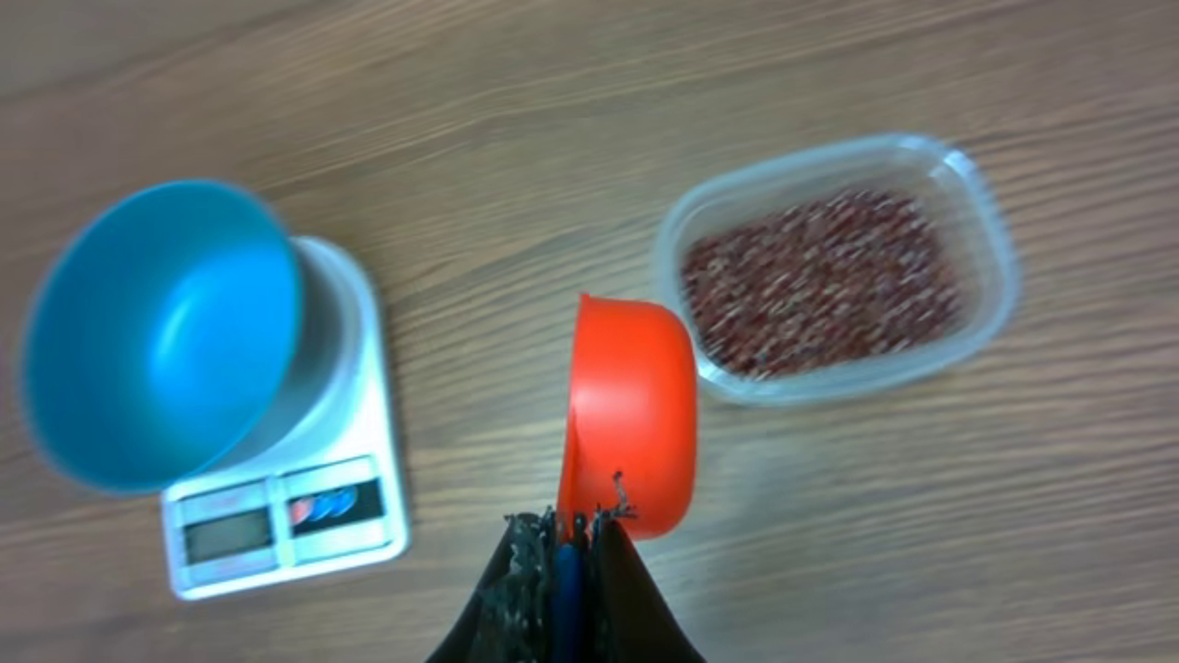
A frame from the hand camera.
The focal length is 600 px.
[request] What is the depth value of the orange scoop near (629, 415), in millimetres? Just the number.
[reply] 122
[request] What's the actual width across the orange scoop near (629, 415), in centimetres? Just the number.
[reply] 2.7
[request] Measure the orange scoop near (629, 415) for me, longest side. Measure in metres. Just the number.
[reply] 0.043
